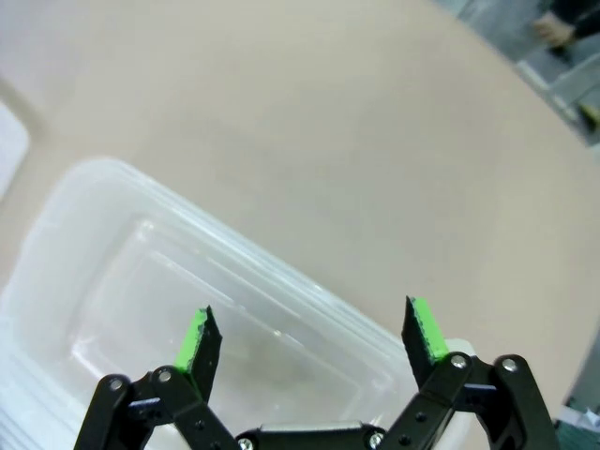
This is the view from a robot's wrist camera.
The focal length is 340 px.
The real-world distance between point (x=287, y=345) and point (x=42, y=245) is approximately 25.7cm.
The camera sees point (x=287, y=345) at a depth of 28.8cm.
The depth of point (x=313, y=35) is 32.1cm.
Point (x=352, y=192) is at a depth of 30.9cm.
Point (x=284, y=163) has a depth from the camera of 30.4cm.
Measured from the camera, point (x=42, y=245) is 26.6cm away.
Looking through the camera, point (x=186, y=21) is about 30.6cm away.
Point (x=289, y=170) is at a depth of 30.4cm.
